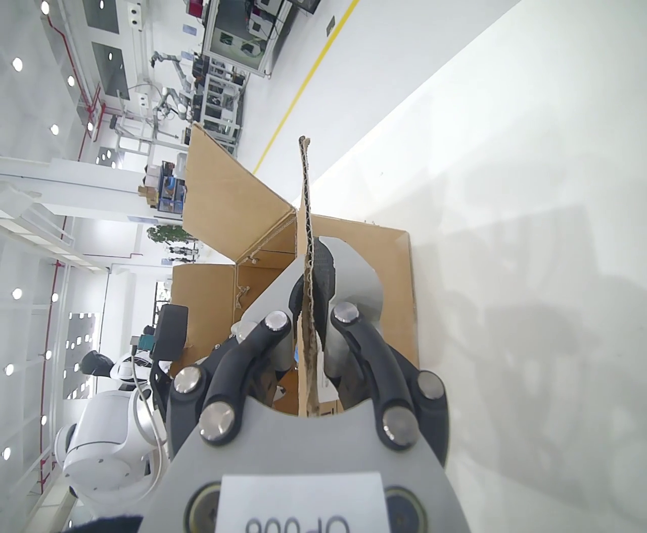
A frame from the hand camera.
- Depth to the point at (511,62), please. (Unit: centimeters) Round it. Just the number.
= 20
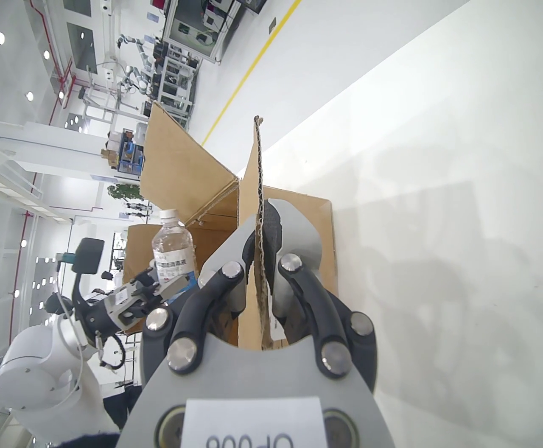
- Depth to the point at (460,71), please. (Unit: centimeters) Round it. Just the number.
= 18
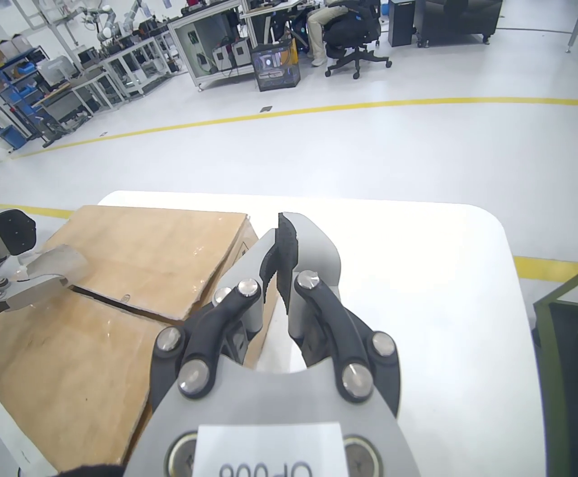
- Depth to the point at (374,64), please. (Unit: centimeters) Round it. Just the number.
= 225
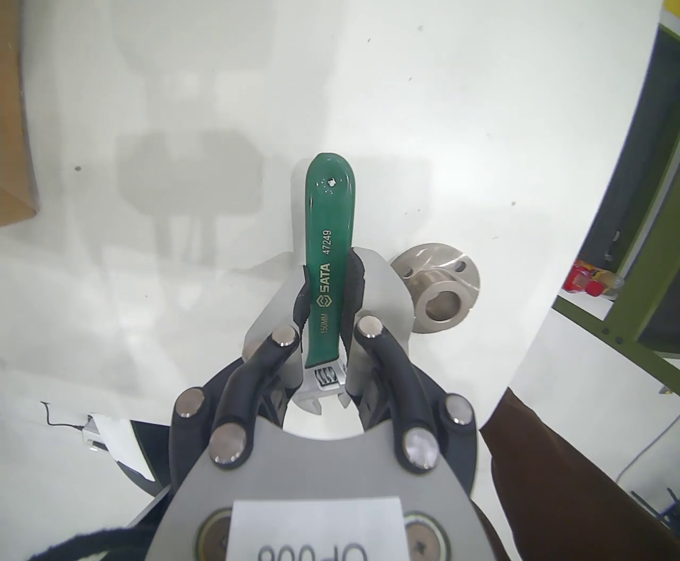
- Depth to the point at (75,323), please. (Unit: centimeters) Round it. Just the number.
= 17
